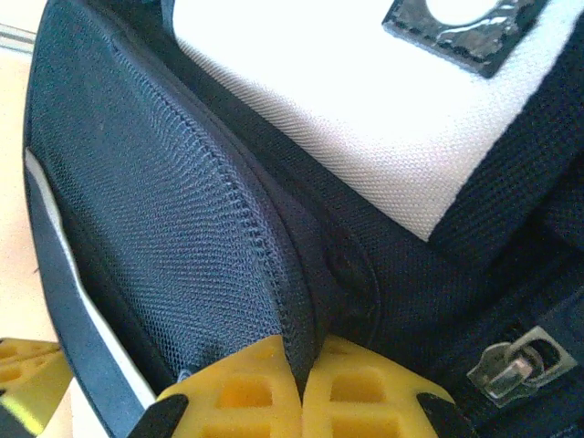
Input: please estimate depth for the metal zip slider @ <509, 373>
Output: 3.3 inches
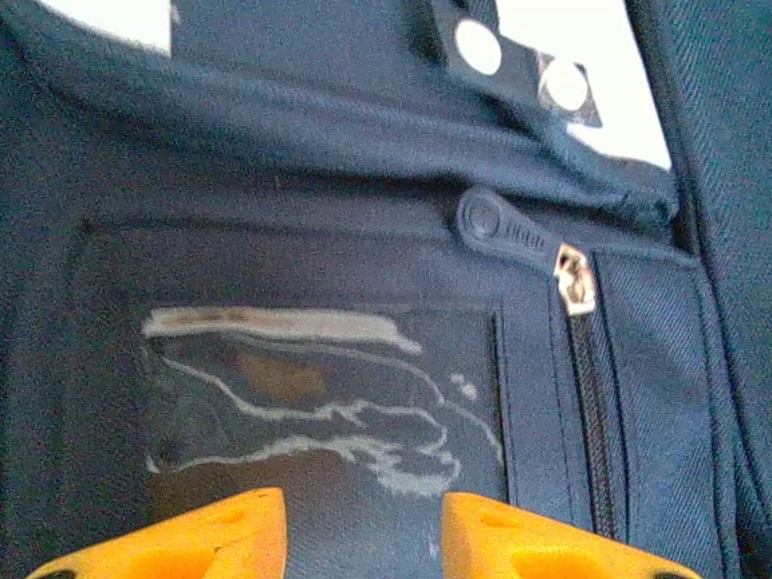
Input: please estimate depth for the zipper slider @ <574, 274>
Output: 5.4 inches
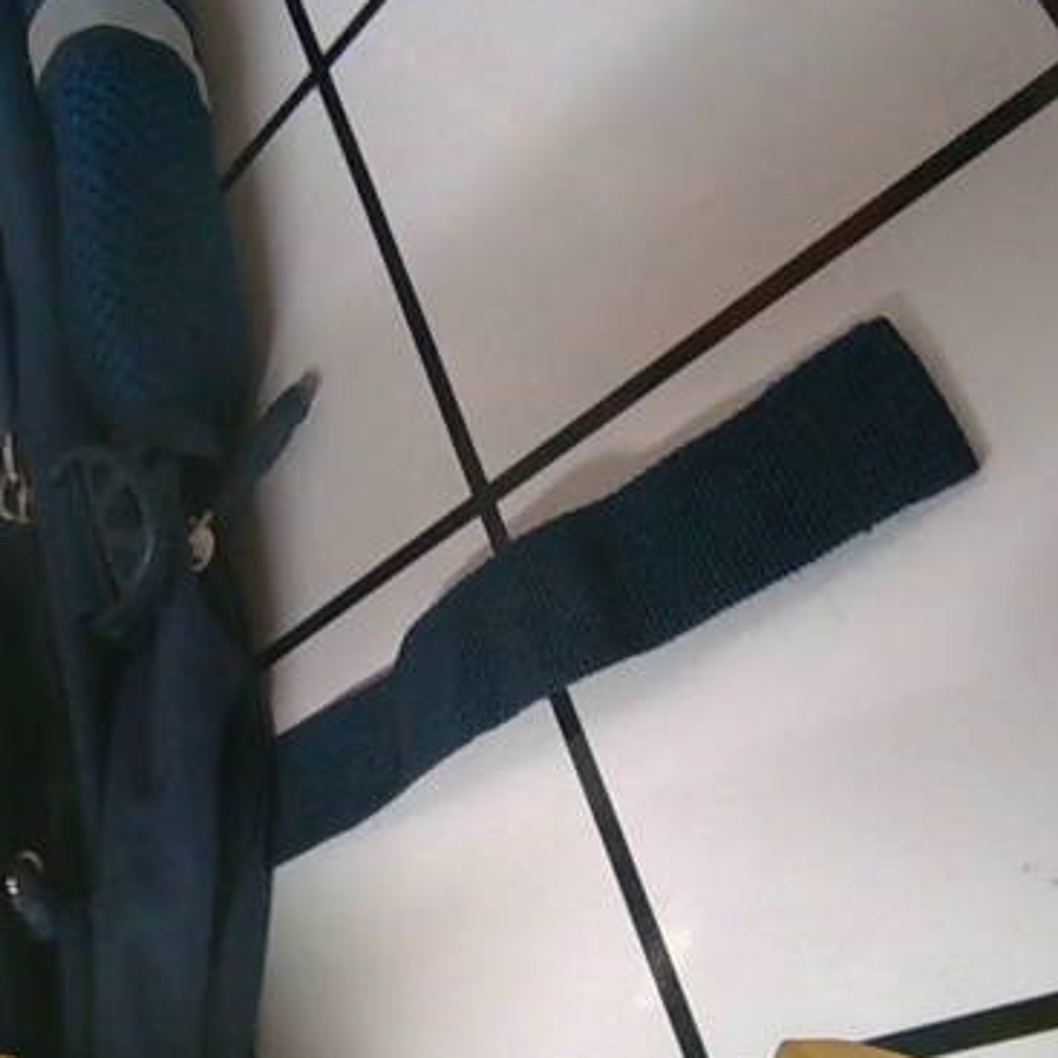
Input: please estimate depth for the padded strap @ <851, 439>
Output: 5.9 inches
